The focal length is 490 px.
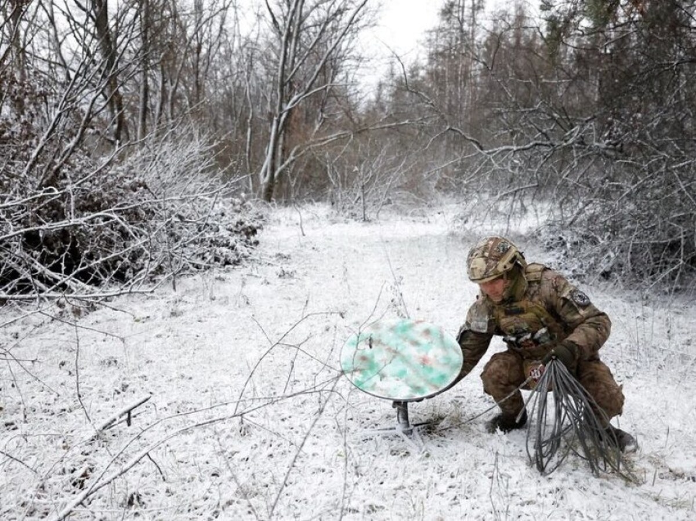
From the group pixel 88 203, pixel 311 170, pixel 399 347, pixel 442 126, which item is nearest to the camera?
pixel 399 347

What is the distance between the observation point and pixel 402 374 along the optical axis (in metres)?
2.59

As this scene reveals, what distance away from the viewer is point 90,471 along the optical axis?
240 cm

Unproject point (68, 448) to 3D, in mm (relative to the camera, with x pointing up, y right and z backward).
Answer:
(-981, -1457, -2537)

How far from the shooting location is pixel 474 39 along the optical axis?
9.48 metres

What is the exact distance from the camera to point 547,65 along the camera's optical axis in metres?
6.90

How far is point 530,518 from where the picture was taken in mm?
2107

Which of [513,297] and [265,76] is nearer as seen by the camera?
[513,297]

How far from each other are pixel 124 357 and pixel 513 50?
6.81m

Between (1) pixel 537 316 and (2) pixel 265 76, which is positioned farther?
(2) pixel 265 76

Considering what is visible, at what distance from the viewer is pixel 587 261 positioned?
630cm

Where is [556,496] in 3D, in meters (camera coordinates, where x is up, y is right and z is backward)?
(-1.08, 0.95, -2.22)

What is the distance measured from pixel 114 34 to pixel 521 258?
12.2 ft

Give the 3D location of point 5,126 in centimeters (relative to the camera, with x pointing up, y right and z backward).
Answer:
(139, -354, -504)

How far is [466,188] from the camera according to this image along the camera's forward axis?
29.1ft

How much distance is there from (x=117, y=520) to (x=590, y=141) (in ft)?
20.8

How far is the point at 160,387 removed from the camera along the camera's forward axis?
3346 mm

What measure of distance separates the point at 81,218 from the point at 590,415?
3.16 metres

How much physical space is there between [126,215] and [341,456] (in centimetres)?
443

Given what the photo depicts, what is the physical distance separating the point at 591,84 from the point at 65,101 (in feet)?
18.7

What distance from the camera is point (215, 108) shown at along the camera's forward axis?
1762 centimetres

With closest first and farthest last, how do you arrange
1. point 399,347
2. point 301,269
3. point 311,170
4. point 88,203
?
1. point 399,347
2. point 88,203
3. point 301,269
4. point 311,170

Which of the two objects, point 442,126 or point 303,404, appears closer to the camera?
point 303,404
